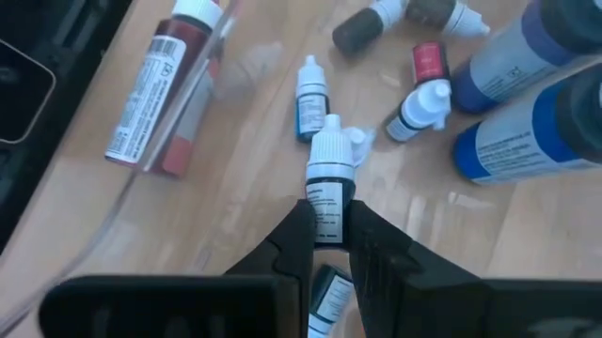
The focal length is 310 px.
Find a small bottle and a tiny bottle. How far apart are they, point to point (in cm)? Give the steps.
Small bottle: at (312, 111), depth: about 15.2 cm
Tiny bottle: at (423, 112), depth: about 14.2 cm
Offset across the image: about 5.1 cm
Depth offset = 15.2 - 14.2 = 1.0 cm
Total distance = sqrt(offset across the image^2 + depth offset^2) = sqrt(5.1^2 + 1.0^2) = 5.2 cm
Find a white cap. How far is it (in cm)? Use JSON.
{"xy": [465, 24], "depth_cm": 17.6}
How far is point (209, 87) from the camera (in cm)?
15.3
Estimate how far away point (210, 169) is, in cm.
16.6
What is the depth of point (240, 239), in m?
0.160
